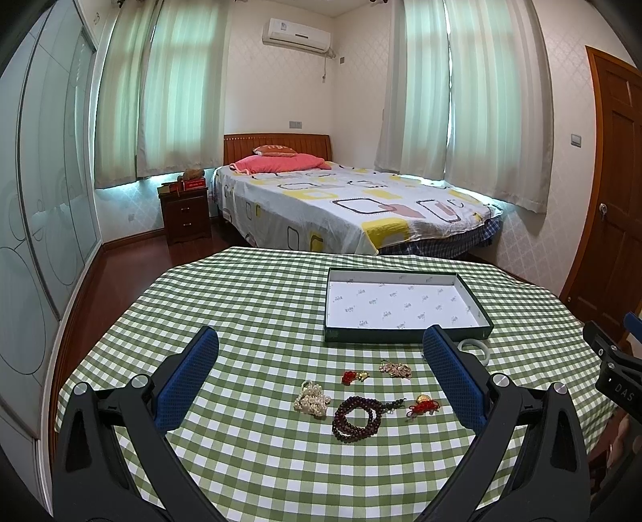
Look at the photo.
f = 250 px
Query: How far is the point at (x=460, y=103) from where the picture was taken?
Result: 1.42 metres
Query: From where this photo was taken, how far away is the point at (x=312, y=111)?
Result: 2.66 metres
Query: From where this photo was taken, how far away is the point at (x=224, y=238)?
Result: 2.13 metres
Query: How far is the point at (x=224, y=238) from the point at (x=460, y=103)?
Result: 2.32 metres
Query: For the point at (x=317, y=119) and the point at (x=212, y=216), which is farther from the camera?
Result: The point at (x=317, y=119)
